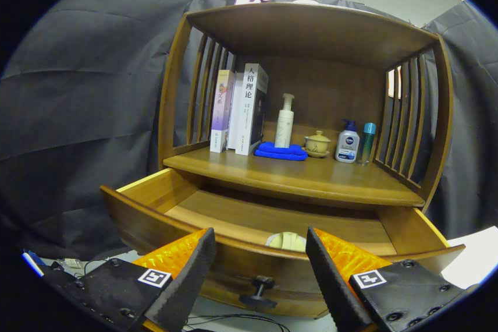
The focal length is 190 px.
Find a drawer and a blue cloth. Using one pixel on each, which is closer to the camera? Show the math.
Drawer: at (151, 233), depth ≈ 17.3 cm
Blue cloth: at (280, 151), depth ≈ 48.9 cm
Depths: 17.3 < 48.9
Closer: drawer
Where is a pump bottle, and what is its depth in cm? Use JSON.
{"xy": [285, 122], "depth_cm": 53.4}
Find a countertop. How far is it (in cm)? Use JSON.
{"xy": [296, 175], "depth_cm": 36.7}
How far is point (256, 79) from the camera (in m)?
0.443
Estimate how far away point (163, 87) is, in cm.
31.8
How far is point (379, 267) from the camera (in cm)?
7.2
